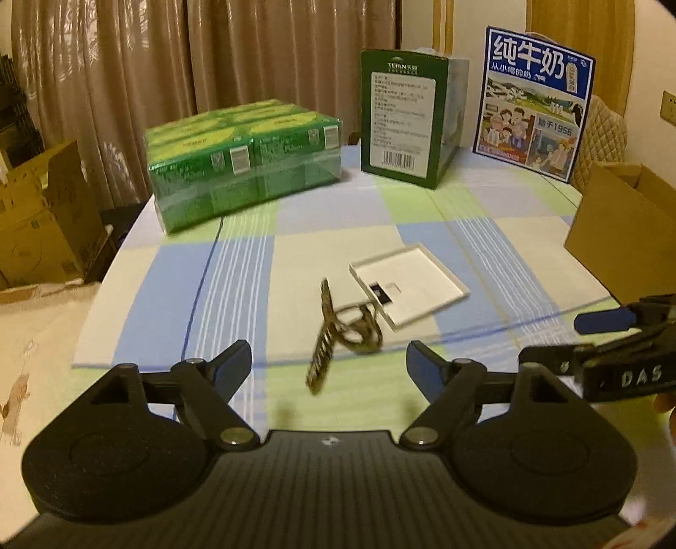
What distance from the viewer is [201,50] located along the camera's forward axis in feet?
3.086

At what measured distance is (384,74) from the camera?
0.377m

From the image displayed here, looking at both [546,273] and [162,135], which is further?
[162,135]

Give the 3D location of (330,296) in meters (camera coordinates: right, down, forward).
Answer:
(0.000, 0.025, 0.292)

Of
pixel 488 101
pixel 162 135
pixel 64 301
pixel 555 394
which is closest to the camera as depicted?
pixel 555 394

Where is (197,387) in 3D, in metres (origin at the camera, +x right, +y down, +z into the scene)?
(-0.038, 0.034, 0.080)

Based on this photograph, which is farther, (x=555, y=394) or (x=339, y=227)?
(x=339, y=227)

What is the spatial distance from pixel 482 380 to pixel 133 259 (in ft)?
1.268

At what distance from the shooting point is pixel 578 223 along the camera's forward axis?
0.312 metres

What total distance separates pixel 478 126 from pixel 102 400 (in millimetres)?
690

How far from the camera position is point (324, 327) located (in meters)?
0.262

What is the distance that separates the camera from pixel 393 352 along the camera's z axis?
245mm

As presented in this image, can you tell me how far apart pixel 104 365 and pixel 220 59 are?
1.267 m

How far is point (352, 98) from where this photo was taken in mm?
1229

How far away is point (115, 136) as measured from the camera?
113.8 cm

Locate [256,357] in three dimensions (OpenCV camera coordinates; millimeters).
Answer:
(-59, 71, 243)

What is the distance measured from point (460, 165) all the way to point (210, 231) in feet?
1.472

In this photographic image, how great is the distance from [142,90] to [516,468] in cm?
154.9

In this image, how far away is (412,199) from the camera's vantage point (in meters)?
0.428

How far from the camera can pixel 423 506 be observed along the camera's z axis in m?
0.040

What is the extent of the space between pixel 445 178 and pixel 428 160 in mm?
75

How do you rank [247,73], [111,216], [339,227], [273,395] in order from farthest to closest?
1. [111,216]
2. [247,73]
3. [339,227]
4. [273,395]

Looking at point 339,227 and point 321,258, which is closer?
point 321,258
